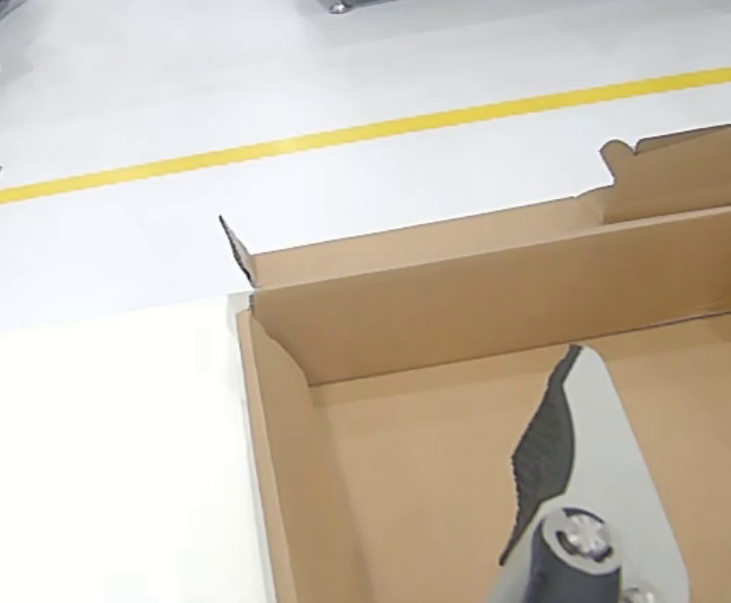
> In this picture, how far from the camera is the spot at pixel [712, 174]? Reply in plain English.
The depth at the spot at pixel [712, 174] is 48.3 cm.
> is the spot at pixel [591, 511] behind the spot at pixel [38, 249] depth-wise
no
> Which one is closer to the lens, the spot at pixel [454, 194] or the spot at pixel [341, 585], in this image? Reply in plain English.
Of the spot at pixel [454, 194] and the spot at pixel [341, 585], the lower depth value goes to the spot at pixel [341, 585].
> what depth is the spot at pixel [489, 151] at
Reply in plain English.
The spot at pixel [489, 151] appears at a camera distance of 202.1 cm.
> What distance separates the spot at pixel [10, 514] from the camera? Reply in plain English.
Measured from the camera, the spot at pixel [10, 514] is 34.1 cm away.
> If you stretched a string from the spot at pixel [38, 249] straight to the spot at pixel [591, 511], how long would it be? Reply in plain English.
The 3D distance between the spot at pixel [38, 249] and the spot at pixel [591, 511] comes to 190.6 cm.
